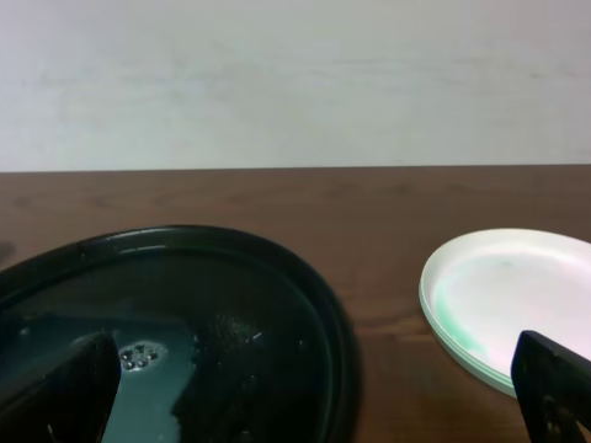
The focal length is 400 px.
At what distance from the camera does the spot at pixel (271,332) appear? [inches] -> 12.6 in.
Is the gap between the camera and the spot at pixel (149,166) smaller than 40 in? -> Yes.
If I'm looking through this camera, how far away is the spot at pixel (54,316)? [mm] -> 354 mm.
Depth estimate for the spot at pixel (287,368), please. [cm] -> 29.0 cm.
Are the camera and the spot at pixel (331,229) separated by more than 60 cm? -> No.
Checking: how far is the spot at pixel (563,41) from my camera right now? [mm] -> 494 mm.
